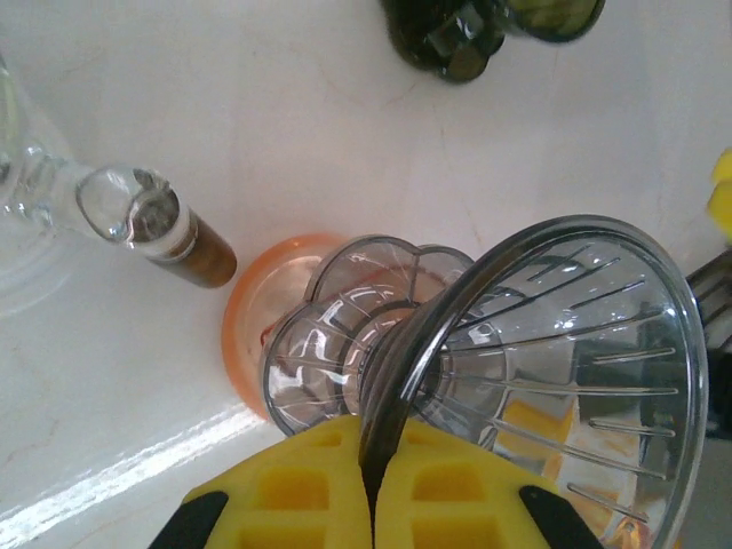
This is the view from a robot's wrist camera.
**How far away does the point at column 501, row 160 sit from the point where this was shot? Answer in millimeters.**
321 mm

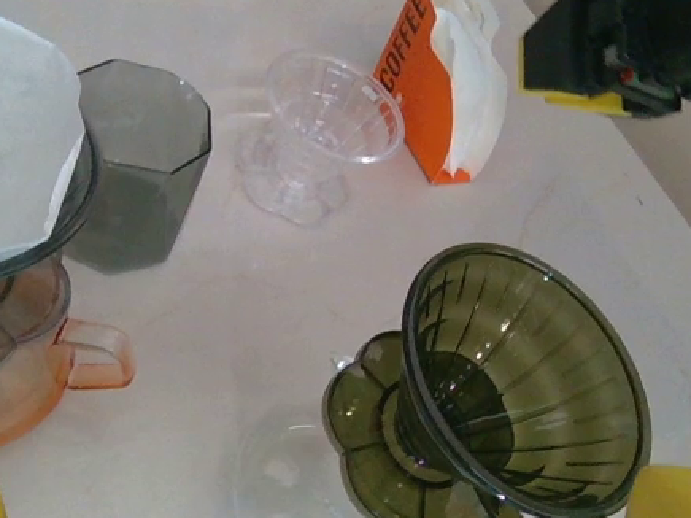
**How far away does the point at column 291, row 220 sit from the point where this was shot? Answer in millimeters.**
467 mm

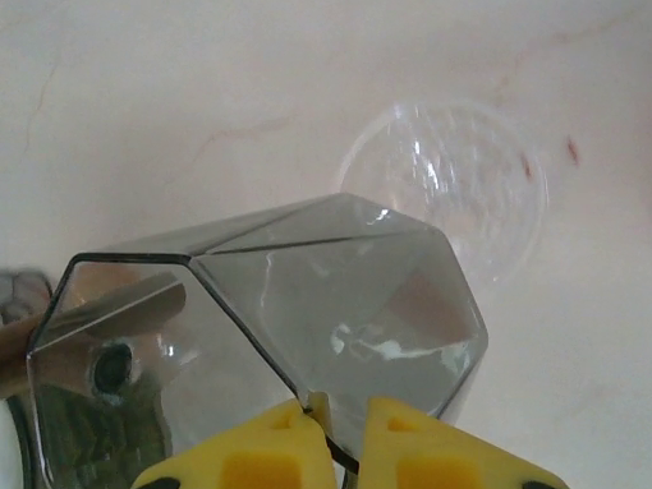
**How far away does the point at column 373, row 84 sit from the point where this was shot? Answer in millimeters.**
349 mm

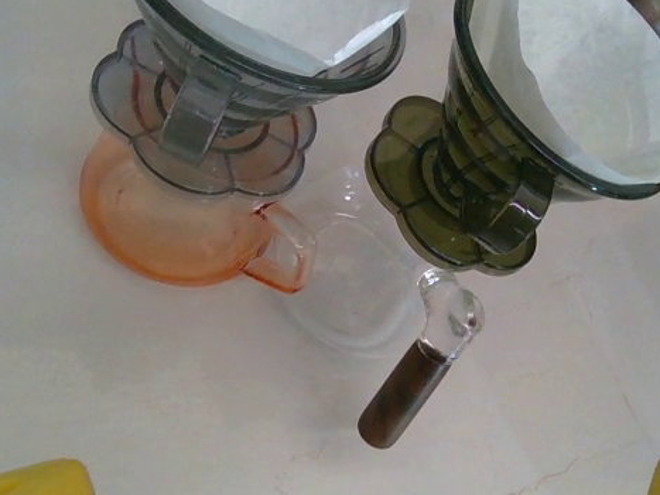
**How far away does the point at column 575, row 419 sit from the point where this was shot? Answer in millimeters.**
376 mm

